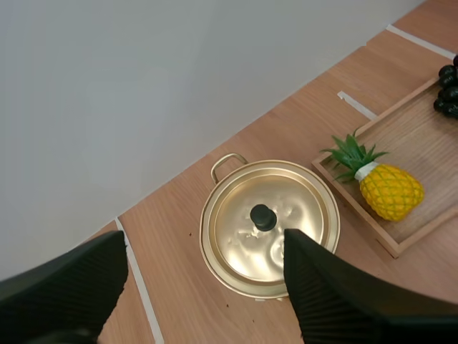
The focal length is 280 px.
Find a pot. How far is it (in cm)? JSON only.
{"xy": [268, 226], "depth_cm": 32.1}
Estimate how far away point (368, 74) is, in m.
0.475
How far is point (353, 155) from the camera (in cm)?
35.4
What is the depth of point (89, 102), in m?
0.329
